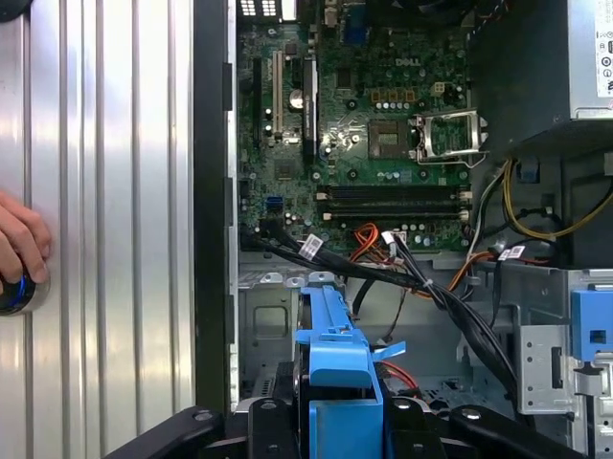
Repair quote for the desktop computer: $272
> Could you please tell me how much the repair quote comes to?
$272
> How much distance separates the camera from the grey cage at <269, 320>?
about 0.409 m
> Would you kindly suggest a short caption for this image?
Gripper working over an open desktop computer
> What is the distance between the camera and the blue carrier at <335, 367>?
about 0.113 m
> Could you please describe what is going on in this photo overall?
An open desktop computer case is seen from above, with a green circuit board, a metal power supply box and bundles of black, orange and yellow cables inside. A black gripper at the bottom is by a bright blue plastic part. To the left is a ridged silver metal surface, where a person's hand is resting on a dark object.
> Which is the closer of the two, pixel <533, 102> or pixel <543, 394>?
pixel <543, 394>
